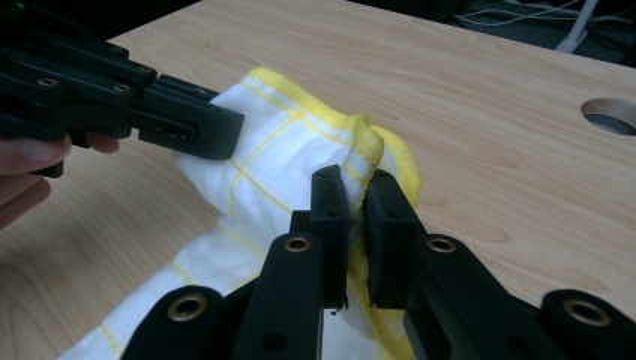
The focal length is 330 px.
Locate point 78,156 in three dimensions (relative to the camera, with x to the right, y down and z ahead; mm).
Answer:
(-209, -21, 283)

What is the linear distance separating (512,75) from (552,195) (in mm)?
148

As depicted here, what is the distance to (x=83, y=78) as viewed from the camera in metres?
0.121

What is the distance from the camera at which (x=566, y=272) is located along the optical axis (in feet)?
0.595

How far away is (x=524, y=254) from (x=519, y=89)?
0.577 feet

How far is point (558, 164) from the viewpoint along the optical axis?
0.233 m

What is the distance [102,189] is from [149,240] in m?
0.073

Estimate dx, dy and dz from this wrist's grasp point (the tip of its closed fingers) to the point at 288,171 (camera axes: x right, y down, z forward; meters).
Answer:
(-0.019, -0.012, 0.008)

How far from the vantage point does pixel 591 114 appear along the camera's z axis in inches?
10.91

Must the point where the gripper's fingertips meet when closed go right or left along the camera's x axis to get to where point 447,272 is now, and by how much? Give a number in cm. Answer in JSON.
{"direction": "right", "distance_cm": 1.7}

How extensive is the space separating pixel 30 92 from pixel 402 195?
0.125m

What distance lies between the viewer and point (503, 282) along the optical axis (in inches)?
7.11

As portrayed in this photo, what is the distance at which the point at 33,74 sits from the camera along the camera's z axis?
0.113 meters

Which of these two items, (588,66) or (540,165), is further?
(588,66)

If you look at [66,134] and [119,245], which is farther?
[119,245]

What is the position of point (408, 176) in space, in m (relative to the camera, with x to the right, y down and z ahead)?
(0.030, -0.002, 0.106)

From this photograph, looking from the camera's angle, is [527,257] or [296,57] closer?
[527,257]

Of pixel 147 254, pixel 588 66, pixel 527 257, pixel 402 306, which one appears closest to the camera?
pixel 402 306

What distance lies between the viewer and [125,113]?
0.127 metres

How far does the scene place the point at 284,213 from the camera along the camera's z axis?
0.384 feet

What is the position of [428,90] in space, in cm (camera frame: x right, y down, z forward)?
(10.5, -8.5, 30.6)

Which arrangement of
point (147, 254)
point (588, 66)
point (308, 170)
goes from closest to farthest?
point (308, 170)
point (147, 254)
point (588, 66)

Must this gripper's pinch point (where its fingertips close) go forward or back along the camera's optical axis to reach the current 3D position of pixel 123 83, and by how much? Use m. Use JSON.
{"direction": "forward", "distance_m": 0.024}

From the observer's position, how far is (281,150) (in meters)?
0.127

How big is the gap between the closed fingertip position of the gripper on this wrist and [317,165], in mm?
16

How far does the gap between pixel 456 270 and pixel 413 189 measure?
4.6 centimetres

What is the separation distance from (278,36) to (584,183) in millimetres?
347
